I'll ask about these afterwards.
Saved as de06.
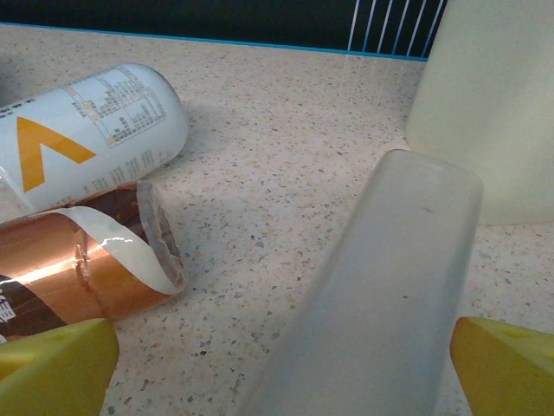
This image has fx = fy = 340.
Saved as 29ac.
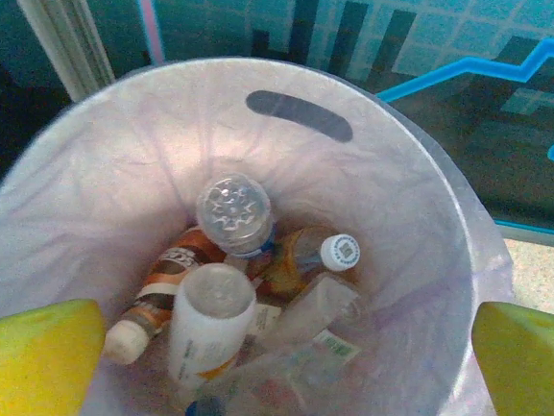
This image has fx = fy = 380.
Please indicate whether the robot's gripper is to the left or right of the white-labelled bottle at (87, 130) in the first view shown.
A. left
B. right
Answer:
B.
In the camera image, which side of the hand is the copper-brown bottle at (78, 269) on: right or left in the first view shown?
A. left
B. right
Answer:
A.
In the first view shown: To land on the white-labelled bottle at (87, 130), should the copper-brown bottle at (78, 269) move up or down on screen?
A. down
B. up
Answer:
B.
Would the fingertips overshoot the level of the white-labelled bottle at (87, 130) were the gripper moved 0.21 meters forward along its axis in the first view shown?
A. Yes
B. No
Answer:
A.
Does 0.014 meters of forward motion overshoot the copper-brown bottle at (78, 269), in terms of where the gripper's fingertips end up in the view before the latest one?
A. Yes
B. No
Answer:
B.
